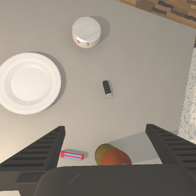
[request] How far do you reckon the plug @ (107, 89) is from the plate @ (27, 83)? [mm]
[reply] 222 mm
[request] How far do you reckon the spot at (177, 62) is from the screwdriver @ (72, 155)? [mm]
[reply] 424 mm
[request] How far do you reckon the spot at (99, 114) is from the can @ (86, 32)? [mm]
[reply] 237 mm
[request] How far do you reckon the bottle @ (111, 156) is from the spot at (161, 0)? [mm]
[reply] 1651 mm
